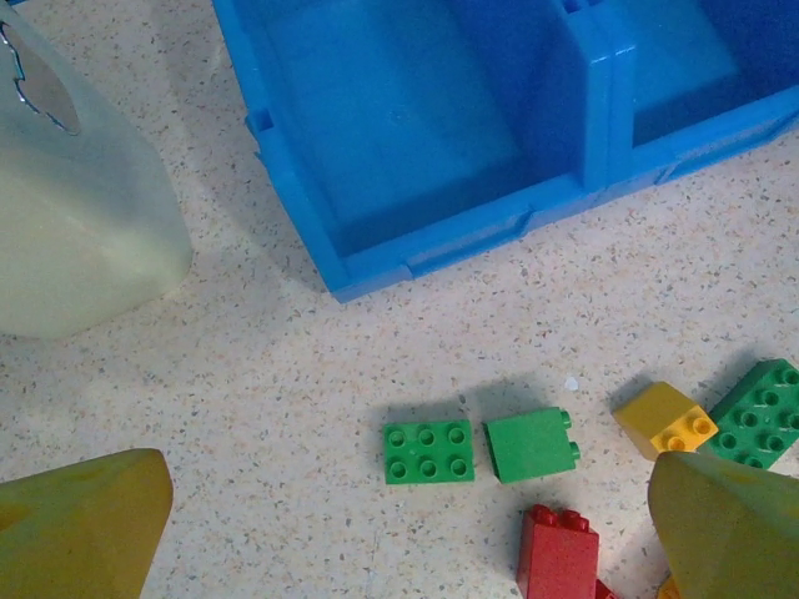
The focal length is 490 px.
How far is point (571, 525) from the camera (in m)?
0.241
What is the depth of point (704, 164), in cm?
27.4
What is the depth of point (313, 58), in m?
0.339
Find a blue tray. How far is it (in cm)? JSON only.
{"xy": [426, 130], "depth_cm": 32.0}
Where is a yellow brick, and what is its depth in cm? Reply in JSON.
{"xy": [662, 421], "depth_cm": 24.9}
